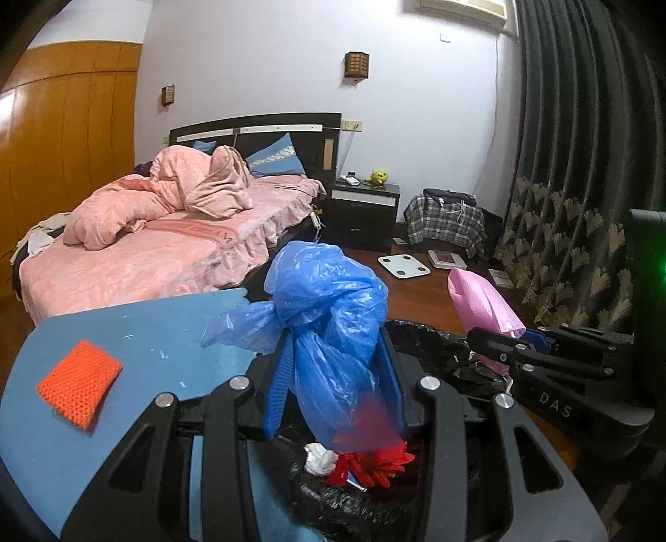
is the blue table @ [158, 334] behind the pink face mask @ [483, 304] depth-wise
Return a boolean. true
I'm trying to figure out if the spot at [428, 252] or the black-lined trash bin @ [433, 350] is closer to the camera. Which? The black-lined trash bin @ [433, 350] sits closer.
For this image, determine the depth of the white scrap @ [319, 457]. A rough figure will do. It's about 12 in away.
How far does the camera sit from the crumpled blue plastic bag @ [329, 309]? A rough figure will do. The depth is 4 in.
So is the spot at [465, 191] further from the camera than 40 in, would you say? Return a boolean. true
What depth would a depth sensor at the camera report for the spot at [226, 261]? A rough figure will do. Approximately 36 in.
